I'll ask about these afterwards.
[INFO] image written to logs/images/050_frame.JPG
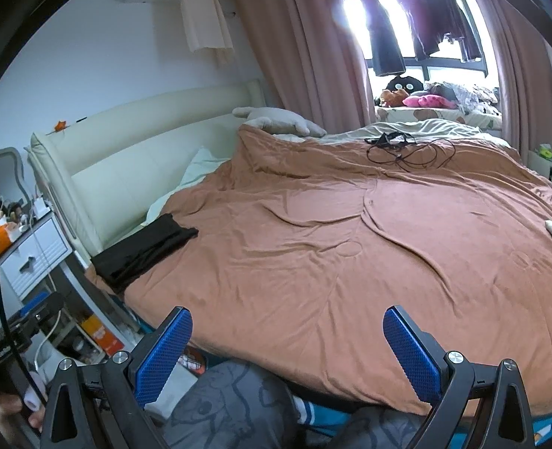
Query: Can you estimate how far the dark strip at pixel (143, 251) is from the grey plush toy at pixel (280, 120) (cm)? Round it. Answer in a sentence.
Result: Taking depth into account, the grey plush toy at pixel (280, 120) and the dark strip at pixel (143, 251) are 110 centimeters apart.
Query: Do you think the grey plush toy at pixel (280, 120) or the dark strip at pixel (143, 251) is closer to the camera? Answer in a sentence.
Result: Looking at the grey plush toy at pixel (280, 120) and the dark strip at pixel (143, 251), what sits nearer the lens is the dark strip.
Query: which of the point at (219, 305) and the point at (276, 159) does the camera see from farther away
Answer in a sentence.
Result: As for the point at (219, 305) and the point at (276, 159), the farther away is the point at (276, 159).
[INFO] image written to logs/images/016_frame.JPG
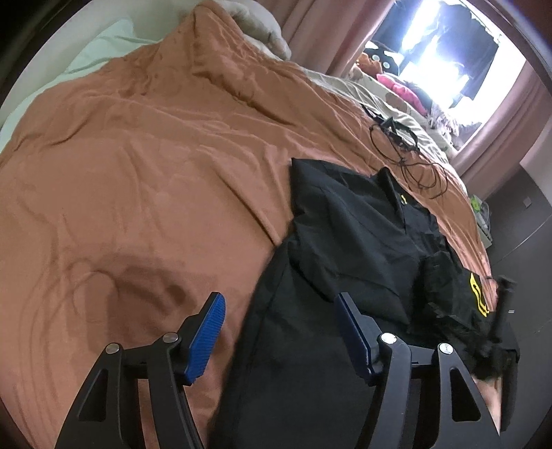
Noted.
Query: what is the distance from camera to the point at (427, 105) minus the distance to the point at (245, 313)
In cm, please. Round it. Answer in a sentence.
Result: The depth gap between the point at (245, 313) and the farther point at (427, 105) is 89 centimeters.
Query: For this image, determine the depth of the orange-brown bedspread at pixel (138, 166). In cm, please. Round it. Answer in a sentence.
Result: Relative to the camera, the orange-brown bedspread at pixel (138, 166) sits at a depth of 24 centimeters.
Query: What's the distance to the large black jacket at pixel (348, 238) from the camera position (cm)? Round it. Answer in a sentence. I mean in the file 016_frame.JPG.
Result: The image puts the large black jacket at pixel (348, 238) at a depth of 29 centimeters.
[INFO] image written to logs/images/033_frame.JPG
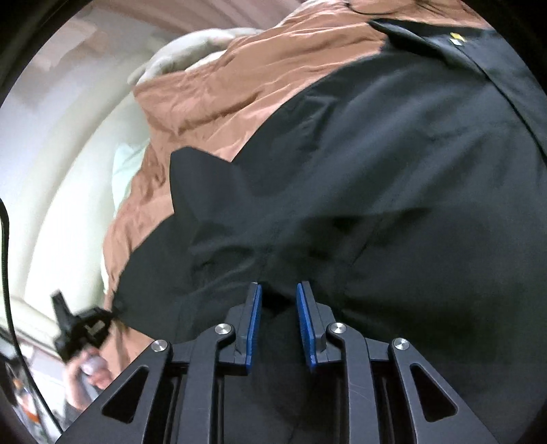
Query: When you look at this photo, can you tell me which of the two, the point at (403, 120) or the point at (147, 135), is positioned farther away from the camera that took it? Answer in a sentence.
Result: Between the point at (403, 120) and the point at (147, 135), the one lying at greater depth is the point at (147, 135).
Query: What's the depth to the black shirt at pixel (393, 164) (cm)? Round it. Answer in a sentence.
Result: The estimated depth of the black shirt at pixel (393, 164) from the camera is 11 centimeters.
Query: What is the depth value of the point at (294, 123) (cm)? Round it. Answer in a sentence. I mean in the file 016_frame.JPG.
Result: Seen from the camera, the point at (294, 123) lies at a depth of 46 centimeters.
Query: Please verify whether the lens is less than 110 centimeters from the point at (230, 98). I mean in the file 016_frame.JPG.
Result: Yep.
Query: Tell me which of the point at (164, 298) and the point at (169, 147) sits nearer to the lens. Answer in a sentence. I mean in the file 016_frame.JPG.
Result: Comparing how far the point at (164, 298) and the point at (169, 147) are from the camera, the nearer is the point at (164, 298).
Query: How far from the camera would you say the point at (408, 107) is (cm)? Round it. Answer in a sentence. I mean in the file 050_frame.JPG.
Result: The depth of the point at (408, 107) is 142 centimeters.
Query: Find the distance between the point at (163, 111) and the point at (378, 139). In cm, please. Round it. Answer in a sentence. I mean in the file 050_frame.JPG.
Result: Taking depth into account, the point at (163, 111) and the point at (378, 139) are 123 centimeters apart.
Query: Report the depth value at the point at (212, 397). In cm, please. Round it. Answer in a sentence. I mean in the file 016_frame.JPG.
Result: The distance from the camera to the point at (212, 397) is 13 centimeters.
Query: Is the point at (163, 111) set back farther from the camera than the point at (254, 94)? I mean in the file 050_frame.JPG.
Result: Nope.
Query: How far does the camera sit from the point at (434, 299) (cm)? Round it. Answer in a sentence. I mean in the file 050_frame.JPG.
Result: The distance between the camera and the point at (434, 299) comes out to 24 centimeters.
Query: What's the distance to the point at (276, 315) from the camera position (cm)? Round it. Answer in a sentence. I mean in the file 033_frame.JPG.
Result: The distance between the camera and the point at (276, 315) comes out to 12 centimeters.
